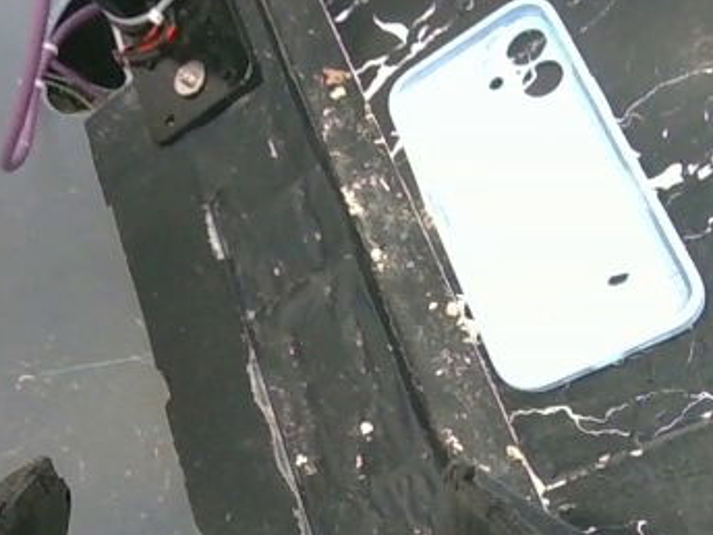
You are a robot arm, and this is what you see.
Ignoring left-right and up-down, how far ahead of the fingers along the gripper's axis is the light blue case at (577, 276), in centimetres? ~13.9 centimetres
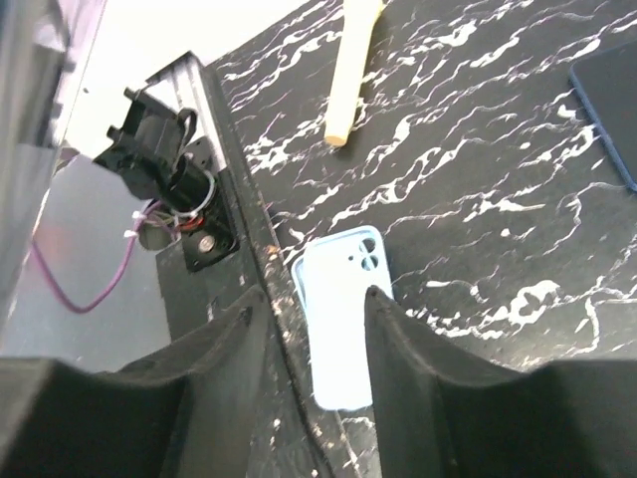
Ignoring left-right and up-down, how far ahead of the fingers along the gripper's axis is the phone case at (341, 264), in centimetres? ~13.8 centimetres
